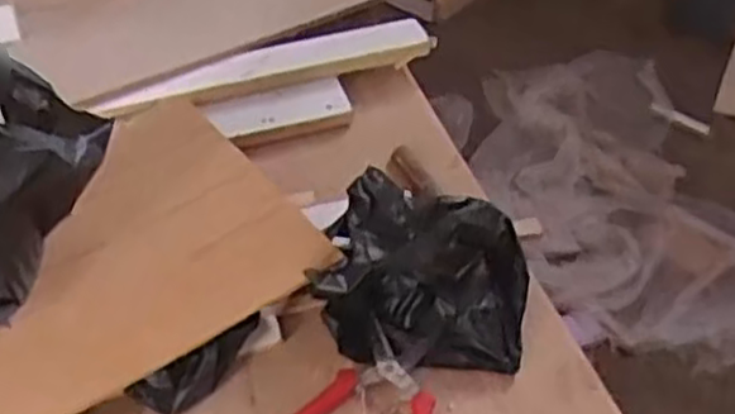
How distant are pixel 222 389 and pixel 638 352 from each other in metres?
1.11

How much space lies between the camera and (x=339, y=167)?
3.229ft

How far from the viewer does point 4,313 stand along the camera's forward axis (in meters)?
0.76

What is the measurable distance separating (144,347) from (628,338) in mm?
1162

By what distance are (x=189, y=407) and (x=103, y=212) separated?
22.0 centimetres

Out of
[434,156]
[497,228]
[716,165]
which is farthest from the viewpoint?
[716,165]

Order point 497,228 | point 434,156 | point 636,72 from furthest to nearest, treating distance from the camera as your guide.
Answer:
1. point 636,72
2. point 434,156
3. point 497,228

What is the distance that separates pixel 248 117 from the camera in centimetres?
99.7

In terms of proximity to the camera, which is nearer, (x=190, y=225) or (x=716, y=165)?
(x=190, y=225)

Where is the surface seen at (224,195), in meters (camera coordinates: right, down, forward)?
(-0.135, -0.011, 0.858)

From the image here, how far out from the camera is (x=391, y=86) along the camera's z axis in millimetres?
1043

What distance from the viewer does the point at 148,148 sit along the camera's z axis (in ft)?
3.06

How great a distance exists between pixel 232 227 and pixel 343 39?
31.9cm

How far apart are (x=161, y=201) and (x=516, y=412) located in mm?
382

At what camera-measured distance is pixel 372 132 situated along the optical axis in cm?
98.9

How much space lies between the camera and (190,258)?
0.82m

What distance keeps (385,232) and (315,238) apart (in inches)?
2.60

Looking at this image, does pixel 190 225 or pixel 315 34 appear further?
pixel 315 34

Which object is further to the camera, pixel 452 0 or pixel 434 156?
pixel 452 0

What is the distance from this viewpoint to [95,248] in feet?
2.72

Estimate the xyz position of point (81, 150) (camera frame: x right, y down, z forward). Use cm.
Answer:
(-22.5, -4.5, 71.4)

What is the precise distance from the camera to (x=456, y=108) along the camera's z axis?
2076mm

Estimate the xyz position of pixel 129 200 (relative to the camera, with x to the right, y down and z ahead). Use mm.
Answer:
(-228, -6, 870)
